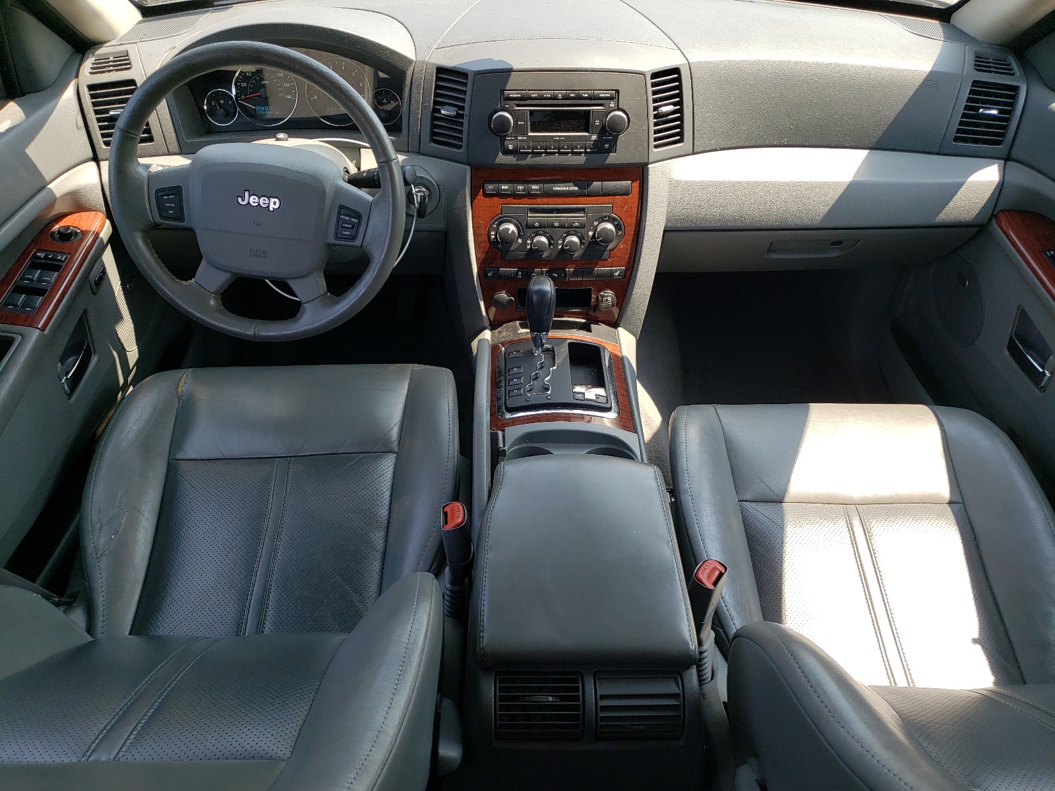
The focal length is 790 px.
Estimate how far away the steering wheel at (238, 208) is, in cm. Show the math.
Endpoints: (257, 41), (257, 340)
True span: about 39.4 cm
Apparent span = 340 - 41 = 299 px
Depth = focal length * true span / apparent span = 790 * 39.4 / 299 = 104.1 cm
